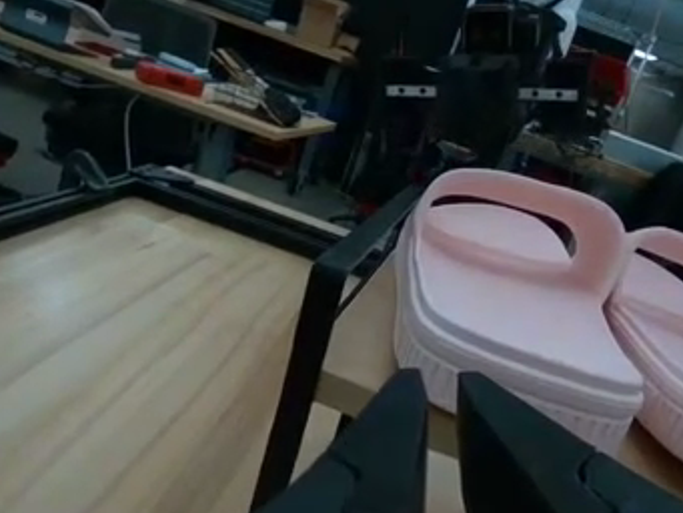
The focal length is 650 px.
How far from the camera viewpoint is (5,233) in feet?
1.926

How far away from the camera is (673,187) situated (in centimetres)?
225.2

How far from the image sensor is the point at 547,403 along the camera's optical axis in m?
0.181

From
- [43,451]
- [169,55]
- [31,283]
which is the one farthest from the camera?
[169,55]

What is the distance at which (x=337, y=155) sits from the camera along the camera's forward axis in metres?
4.691

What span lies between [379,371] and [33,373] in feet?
0.946

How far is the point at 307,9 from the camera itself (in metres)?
4.622

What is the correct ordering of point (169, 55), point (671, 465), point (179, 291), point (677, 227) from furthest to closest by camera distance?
1. point (169, 55)
2. point (677, 227)
3. point (179, 291)
4. point (671, 465)

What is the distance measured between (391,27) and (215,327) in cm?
436.9

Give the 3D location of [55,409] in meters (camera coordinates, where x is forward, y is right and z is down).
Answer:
(0.390, -0.170, 0.092)

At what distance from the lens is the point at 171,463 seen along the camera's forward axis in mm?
373

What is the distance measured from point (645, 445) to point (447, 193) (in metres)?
0.148

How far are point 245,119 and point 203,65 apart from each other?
2.908 feet

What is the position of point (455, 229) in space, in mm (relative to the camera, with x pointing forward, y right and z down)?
(291, 52, -12)

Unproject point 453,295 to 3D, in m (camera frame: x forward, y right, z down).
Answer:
(0.223, 0.039, 0.014)

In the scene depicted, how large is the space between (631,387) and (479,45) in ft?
1.560

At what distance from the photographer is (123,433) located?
1.269ft

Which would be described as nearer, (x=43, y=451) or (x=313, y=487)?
(x=313, y=487)

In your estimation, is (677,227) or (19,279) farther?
(677,227)

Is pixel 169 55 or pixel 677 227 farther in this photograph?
pixel 169 55

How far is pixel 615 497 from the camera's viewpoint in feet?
0.199

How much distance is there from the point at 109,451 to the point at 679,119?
4945 mm

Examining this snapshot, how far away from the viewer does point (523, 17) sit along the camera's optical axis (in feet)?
1.935
